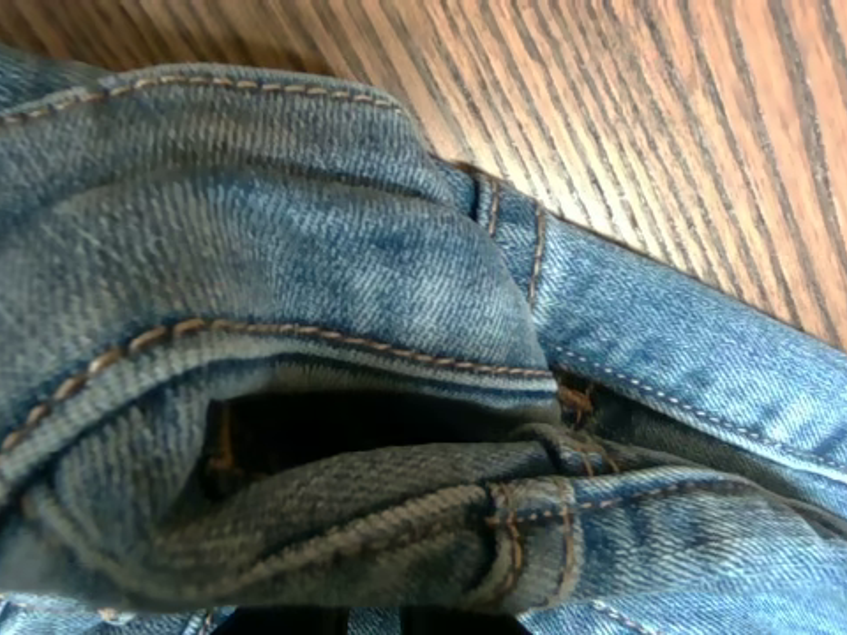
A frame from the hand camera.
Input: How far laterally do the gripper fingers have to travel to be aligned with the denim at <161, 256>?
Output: Left by 2.2cm
